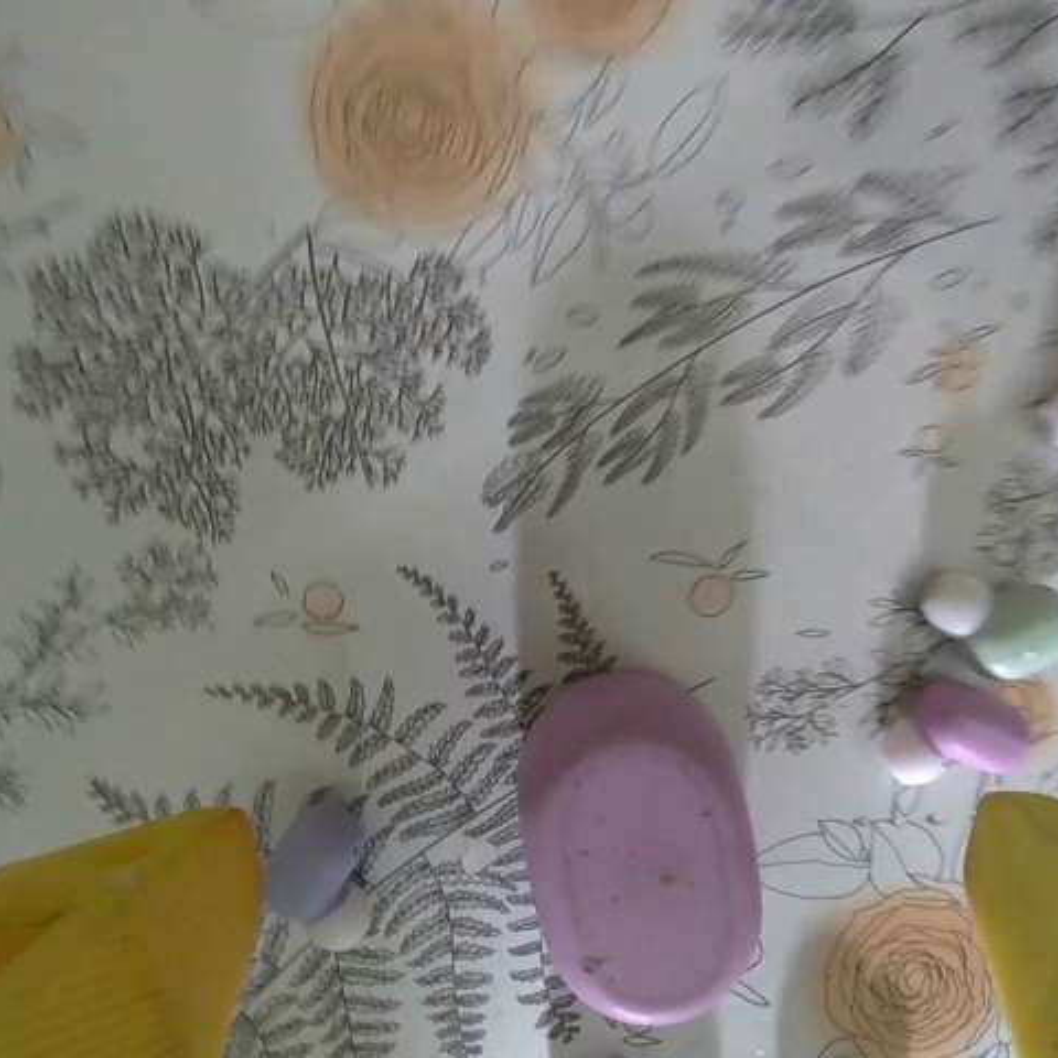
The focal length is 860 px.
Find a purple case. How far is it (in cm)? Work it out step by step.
Position in the image: (640, 871)
Endpoints: (527, 870), (749, 825)
Apparent size = sqrt((749 - 527)^2 + (870 - 825)^2) = 227 px
True size: about 3.8 cm
Depth = focal length * true size / apparent size = 860 * 3.8 / 227 = 14.4 cm
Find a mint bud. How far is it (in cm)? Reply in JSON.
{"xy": [1023, 629], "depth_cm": 15.5}
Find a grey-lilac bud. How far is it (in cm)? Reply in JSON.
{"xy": [318, 856], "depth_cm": 15.4}
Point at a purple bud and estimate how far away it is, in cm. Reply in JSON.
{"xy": [964, 724], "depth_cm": 15.7}
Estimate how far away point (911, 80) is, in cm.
16.0
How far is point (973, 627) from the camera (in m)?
0.158
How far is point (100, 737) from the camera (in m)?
0.162
